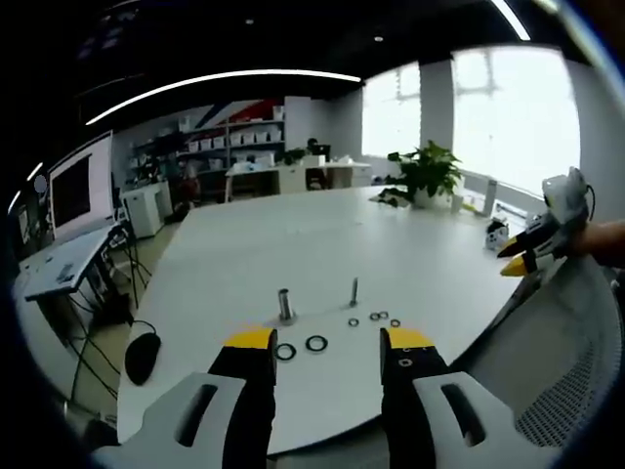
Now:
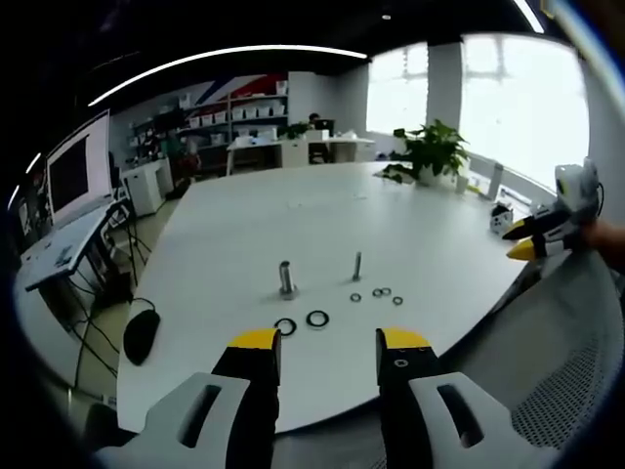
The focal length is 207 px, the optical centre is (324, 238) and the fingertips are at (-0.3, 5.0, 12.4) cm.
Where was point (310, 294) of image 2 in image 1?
[308, 320]
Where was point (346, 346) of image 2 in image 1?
[345, 369]
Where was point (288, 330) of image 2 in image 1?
[288, 355]
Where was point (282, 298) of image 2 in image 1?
[281, 324]
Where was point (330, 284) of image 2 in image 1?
[328, 310]
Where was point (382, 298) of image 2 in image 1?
[379, 321]
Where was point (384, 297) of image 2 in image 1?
[381, 320]
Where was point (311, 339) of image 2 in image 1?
[310, 363]
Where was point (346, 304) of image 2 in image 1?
[344, 329]
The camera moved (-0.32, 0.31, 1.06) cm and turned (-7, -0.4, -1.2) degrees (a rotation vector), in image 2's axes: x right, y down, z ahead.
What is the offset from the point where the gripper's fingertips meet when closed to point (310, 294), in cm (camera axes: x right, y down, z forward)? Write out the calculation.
Match in image 1: (308, 320)
Lens distortion: small
Corrected for the turn = (308, 320) rotated by (7, 0.4, 1.2) degrees = (309, 292)
Shift in y = 292 - 294 = -2 px, too small to triangulate
Depth by eye ≈ 35.4 cm
Right of the camera ≈ -2.5 cm
Down from the camera ≈ 9.8 cm
From the fingertips = (right, down, depth) - fingertips = (-2.5, 9.8, 35.4) - (-0.3, 5.0, 12.4) = (-2.2, 4.8, 23.0) cm
Would closing now pinch that exact spot? no
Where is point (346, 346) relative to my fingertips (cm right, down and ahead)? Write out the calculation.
Match in image 1: (345, 369)
Lens distortion: too large to triangulate
Depth by eye ≈ 26.8 cm
Right of the camera ≈ 3.1 cm
Down from the camera ≈ 15.5 cm
From the fingertips = (right, down, depth) - fingertips = (3.1, 15.5, 26.8) - (-0.3, 5.0, 12.4) = (3.4, 10.5, 14.4) cm
Would closing now pinch that exact spot? no
